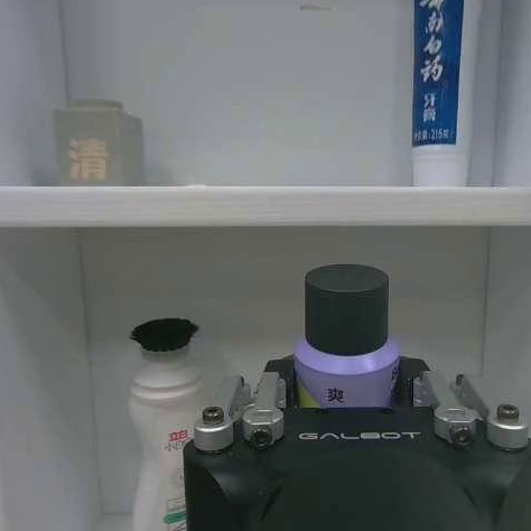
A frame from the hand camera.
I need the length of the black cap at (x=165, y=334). Best guess, 3.5 centimetres.
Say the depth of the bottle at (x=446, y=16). 24.3 centimetres.
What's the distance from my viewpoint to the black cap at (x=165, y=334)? 25.2 centimetres, roughly.
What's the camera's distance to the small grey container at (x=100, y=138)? I'd say 22.0 centimetres.
